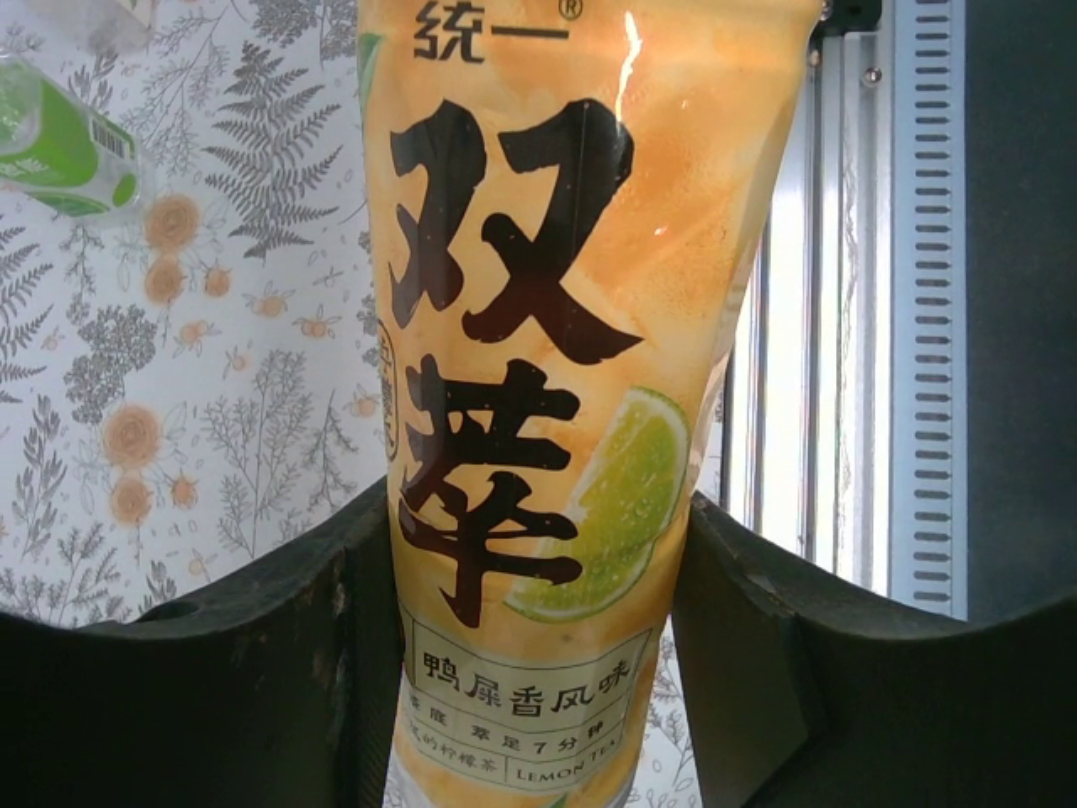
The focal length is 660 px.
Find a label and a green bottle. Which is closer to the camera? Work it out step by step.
Label: at (522, 728), depth ≈ 11.2 cm
Green bottle: at (64, 155), depth ≈ 37.4 cm
Compare the depths: 11.2 < 37.4
Answer: label
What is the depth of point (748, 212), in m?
0.082
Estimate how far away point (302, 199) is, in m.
0.436
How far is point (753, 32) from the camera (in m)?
0.070
